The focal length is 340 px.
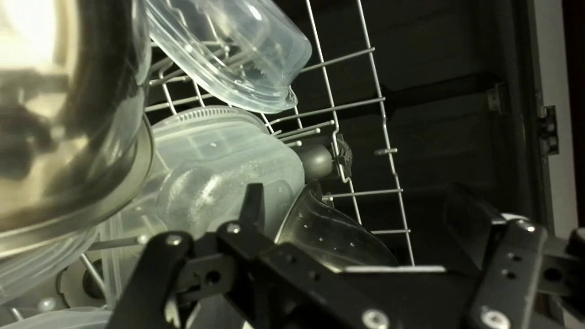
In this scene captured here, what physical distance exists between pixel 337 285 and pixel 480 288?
3.3 cm

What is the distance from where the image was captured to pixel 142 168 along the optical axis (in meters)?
0.16

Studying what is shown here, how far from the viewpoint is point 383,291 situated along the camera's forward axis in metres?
0.09

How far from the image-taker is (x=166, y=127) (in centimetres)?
20.4

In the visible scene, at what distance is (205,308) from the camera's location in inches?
7.02

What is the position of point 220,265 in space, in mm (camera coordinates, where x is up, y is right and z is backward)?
(-34, -25, -113)

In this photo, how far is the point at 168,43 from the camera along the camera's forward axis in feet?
0.66

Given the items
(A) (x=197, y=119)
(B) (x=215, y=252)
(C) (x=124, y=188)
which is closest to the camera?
(B) (x=215, y=252)

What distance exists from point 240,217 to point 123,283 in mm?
99

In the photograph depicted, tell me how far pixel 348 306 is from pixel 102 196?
11.5cm

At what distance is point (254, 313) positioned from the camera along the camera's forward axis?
0.10m

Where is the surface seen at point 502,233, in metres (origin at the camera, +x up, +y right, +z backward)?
(-0.024, 0.074, -0.119)

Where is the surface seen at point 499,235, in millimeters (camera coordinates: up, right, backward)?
(-25, 73, -120)

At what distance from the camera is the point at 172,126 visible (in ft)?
0.68

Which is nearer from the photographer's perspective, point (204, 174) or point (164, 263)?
point (164, 263)

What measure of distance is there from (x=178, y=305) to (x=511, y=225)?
11.2 centimetres

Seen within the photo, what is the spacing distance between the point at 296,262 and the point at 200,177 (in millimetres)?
112

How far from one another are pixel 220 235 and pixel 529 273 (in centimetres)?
8.9

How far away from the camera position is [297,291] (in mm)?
81

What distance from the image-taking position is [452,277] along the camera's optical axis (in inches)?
3.73

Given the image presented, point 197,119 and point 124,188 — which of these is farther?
point 197,119

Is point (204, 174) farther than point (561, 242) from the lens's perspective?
Yes

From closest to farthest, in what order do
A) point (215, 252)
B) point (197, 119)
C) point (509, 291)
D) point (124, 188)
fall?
point (509, 291), point (215, 252), point (124, 188), point (197, 119)
